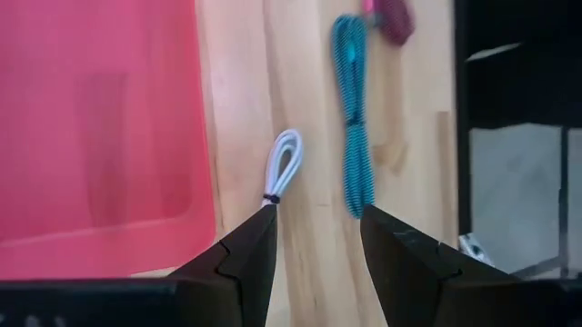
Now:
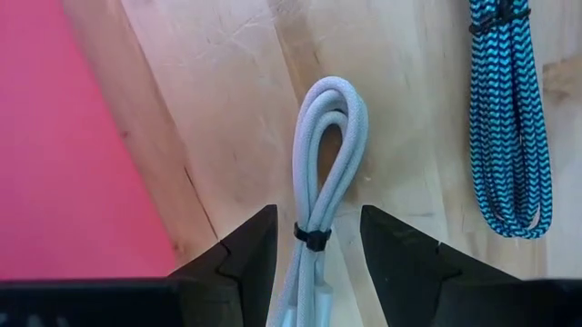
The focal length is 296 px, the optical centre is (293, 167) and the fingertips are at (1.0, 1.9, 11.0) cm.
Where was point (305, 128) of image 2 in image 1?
[276, 151]
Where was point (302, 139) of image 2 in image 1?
[274, 156]
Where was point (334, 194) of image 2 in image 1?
[284, 183]
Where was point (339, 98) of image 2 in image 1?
[293, 138]
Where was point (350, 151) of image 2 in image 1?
[294, 162]
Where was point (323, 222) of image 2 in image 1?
[278, 191]
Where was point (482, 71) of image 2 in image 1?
[348, 144]
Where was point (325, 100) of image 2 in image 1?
[286, 138]
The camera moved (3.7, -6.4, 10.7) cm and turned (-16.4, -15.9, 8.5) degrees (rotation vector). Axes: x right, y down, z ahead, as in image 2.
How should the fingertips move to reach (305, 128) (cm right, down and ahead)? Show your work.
In image 1: (276, 151)
Lens distortion: small
Without the rotation = (276, 151) rotated by (16.4, 15.9, -8.5) degrees = (352, 57)
Disparity in y = 57 - 128 = -71 px
Pixels from centre = 57 - 167 = -110 px
Depth = (focal length × move down - pixels from centre × move ahead) / disparity = (296 × (-6.4) - (-110) × 10.7) / (-71) = (-1894.4 - (-1177)) / (-71) = -717.4 / (-71) = 10.1 cm
Right of the camera = (x - centre x) × depth / focal length = (305 - 293) × 10.1 / 296 = 0.4 cm
Down from the camera = (y - centre y) × depth / focal length = (128 - 167) × 10.1 / 296 = -1.3 cm
From the fingertips = (right, down, depth) - fingertips = (0.4, -1.3, 10.1) - (1.0, 1.9, 11.0) = (-0.6, -3.2, -0.9) cm
Would closing now pinch that exact spot? no
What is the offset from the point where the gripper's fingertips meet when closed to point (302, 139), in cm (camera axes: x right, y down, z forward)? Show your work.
In image 1: (274, 156)
Lens distortion: small
Without the rotation = (274, 156) rotated by (16.4, 15.9, -8.5) degrees = (350, 63)
Disparity in y = 63 - 139 = -76 px
Pixels from centre = 63 - 167 = -104 px
Depth = (focal length × move down - pixels from centre × move ahead) / disparity = (296 × (-6.4) - (-104) × 10.7) / (-76) = (-1894.4 - (-1112.8)) / (-76) = -781.6 / (-76) = 10.3 cm
Right of the camera = (x - centre x) × depth / focal length = (302 - 293) × 10.3 / 296 = 0.3 cm
Down from the camera = (y - centre y) × depth / focal length = (139 - 167) × 10.3 / 296 = -1.0 cm
From the fingertips = (right, down, depth) - fingertips = (0.3, -1.0, 10.3) - (1.0, 1.9, 11.0) = (-0.7, -2.9, -0.7) cm
Would closing now pinch that exact spot? no
